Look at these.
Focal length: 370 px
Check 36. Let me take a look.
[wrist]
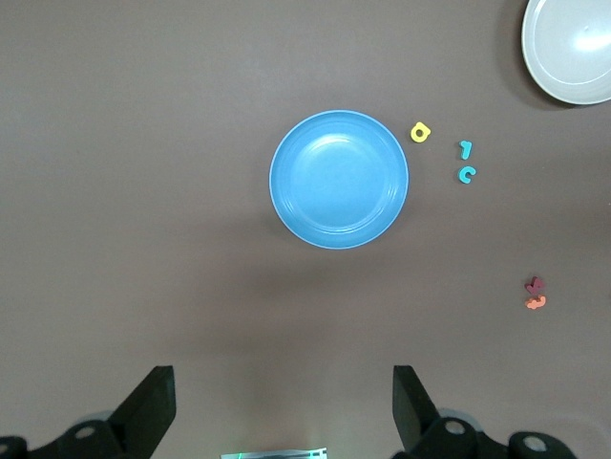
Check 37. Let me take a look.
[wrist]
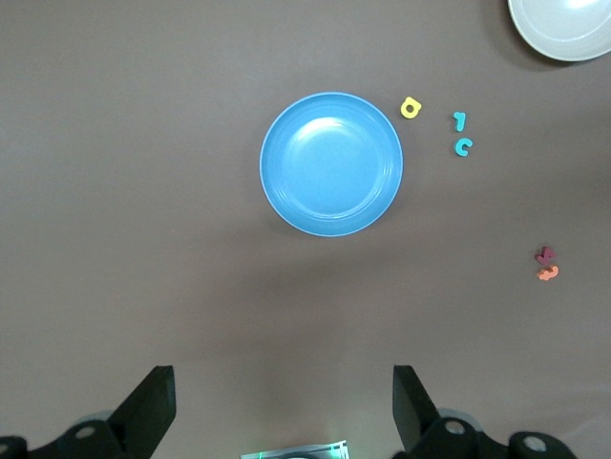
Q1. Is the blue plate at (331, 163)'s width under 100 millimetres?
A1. no

